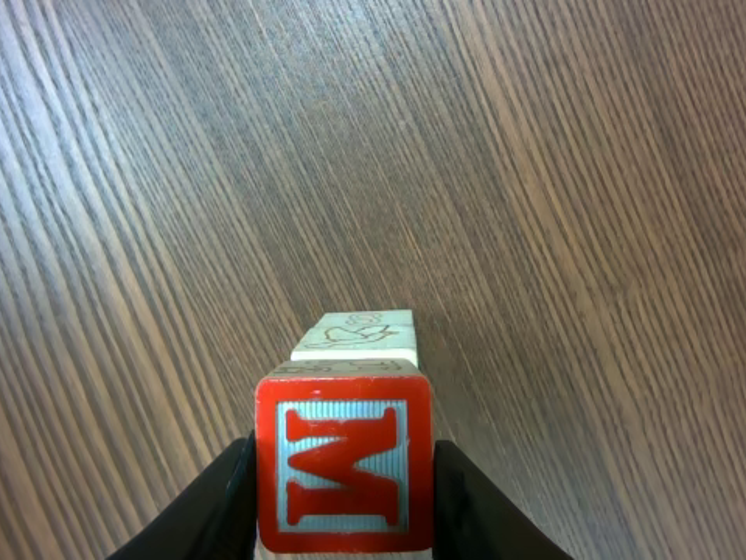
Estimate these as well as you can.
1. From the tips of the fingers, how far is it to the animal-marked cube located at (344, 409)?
1.5 cm.
